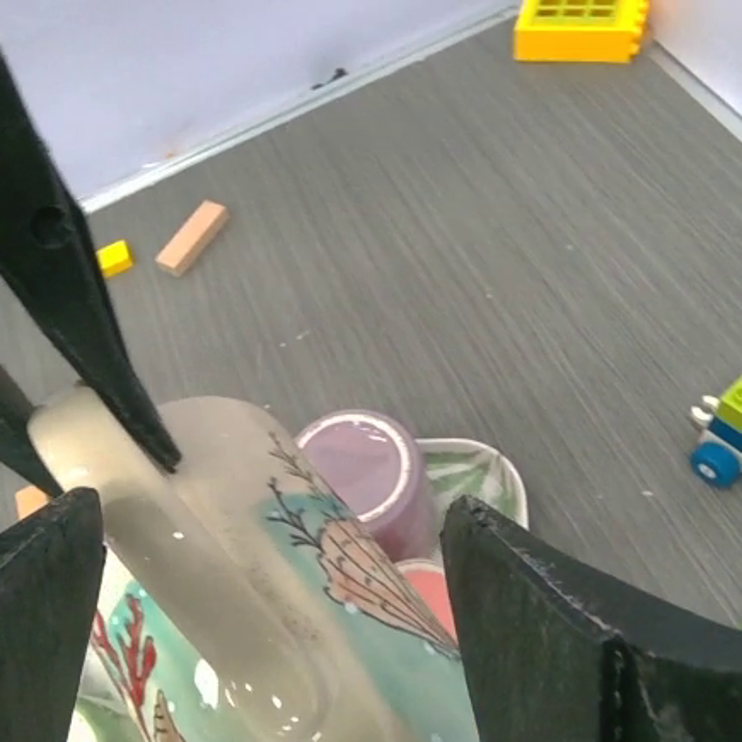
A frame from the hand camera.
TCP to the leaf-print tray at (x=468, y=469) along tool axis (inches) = 8.1
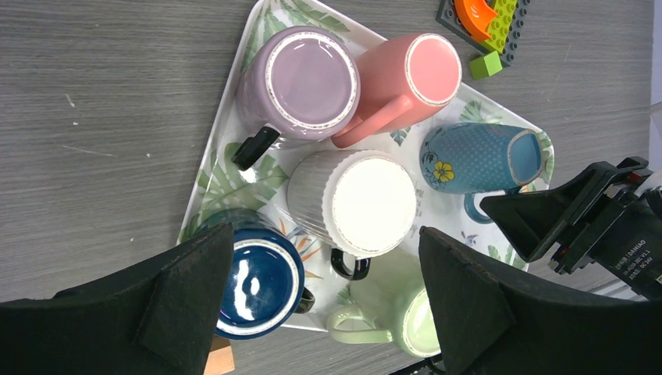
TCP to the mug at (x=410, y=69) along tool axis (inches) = 6.0
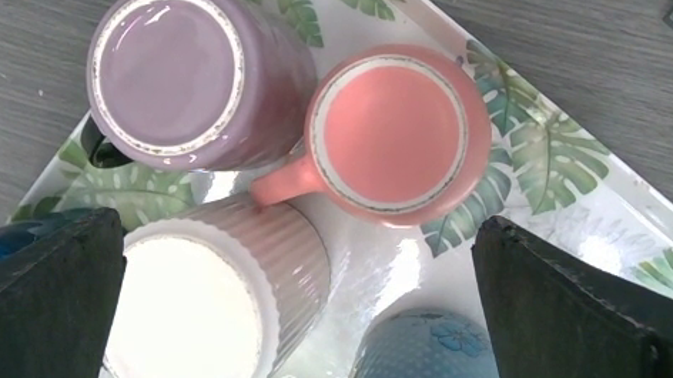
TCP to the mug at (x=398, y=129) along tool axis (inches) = 2.6
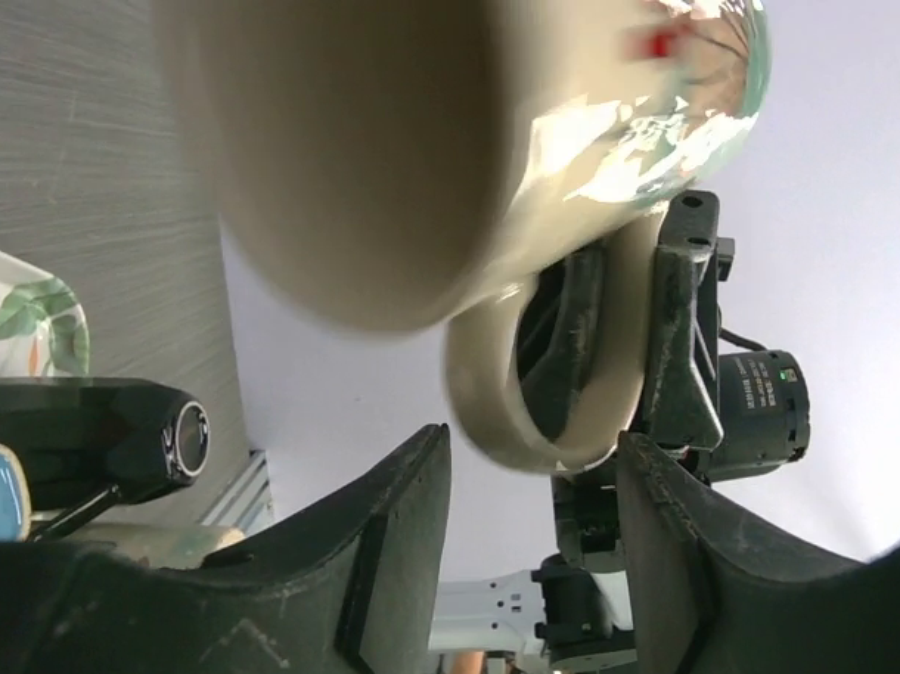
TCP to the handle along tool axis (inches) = 0.5
